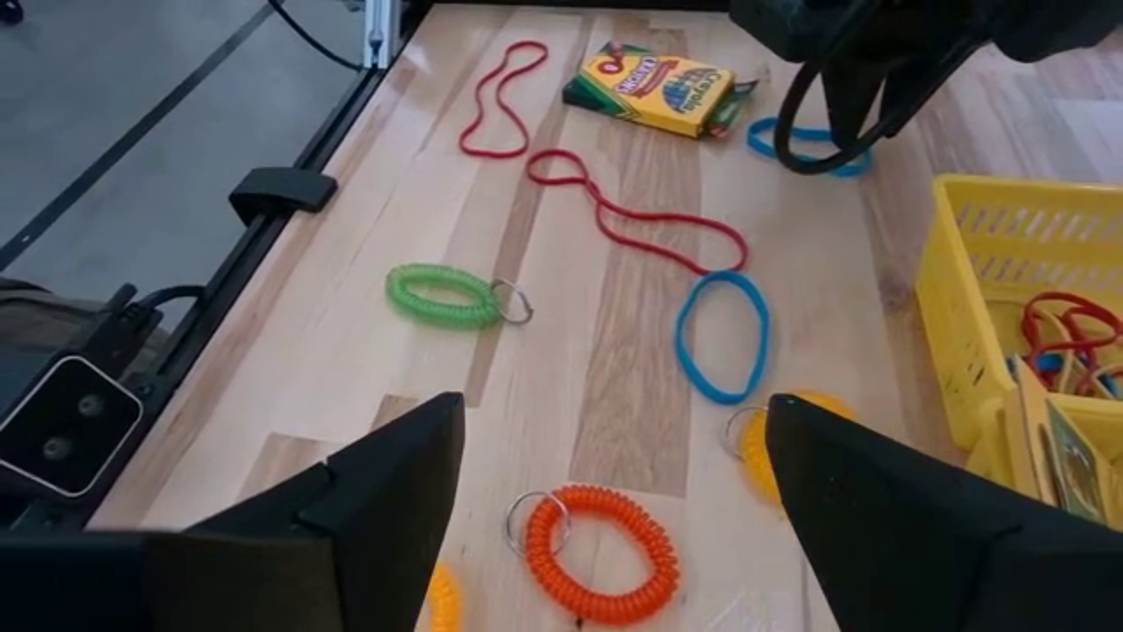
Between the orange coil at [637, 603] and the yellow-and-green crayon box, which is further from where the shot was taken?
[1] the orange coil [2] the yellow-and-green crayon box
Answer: 2
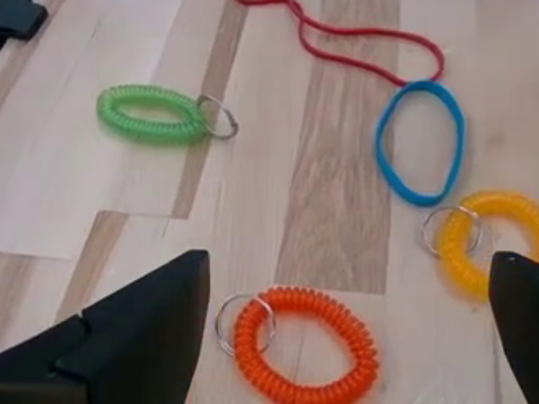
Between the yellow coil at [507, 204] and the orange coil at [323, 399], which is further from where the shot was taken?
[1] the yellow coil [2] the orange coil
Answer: 1
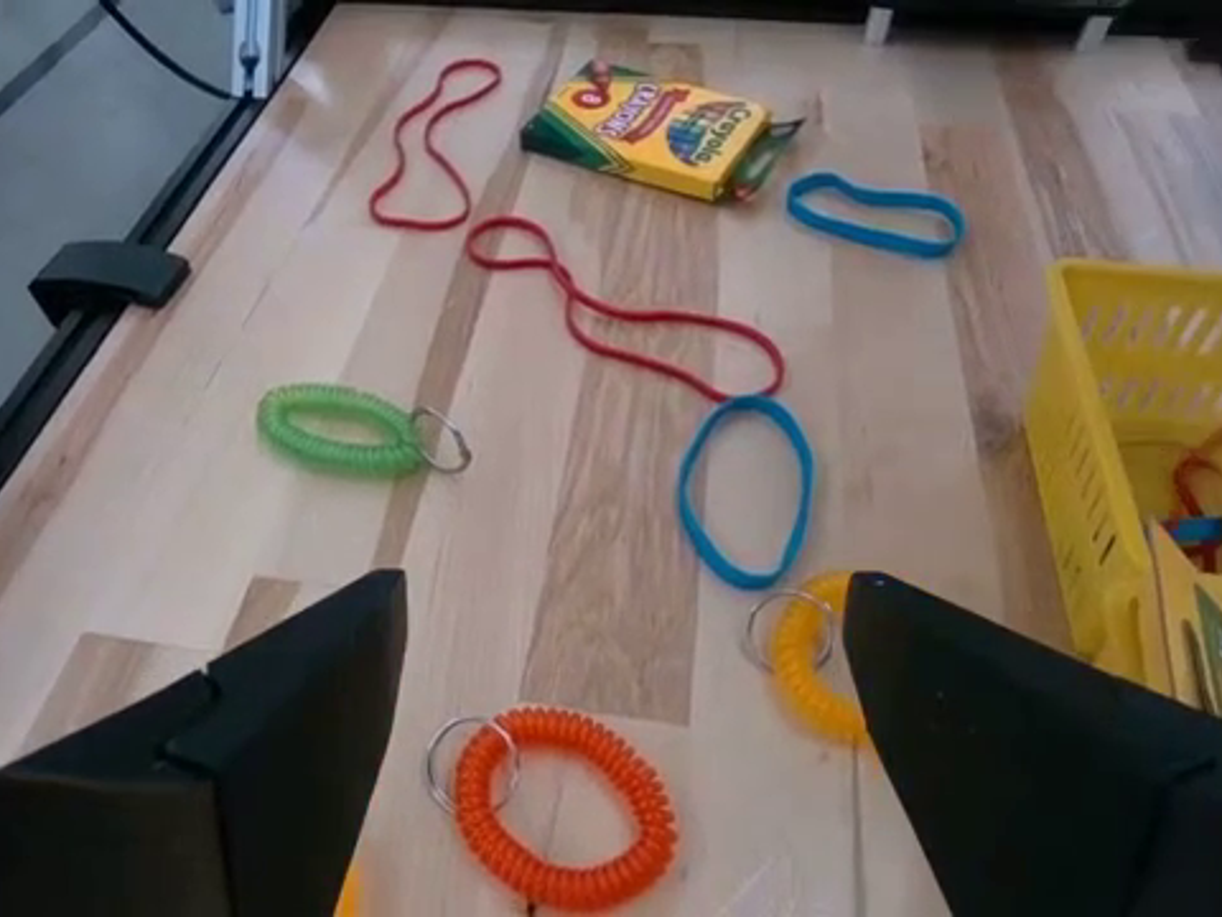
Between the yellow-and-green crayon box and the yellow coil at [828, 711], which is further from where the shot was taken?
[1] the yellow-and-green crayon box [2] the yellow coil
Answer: 1
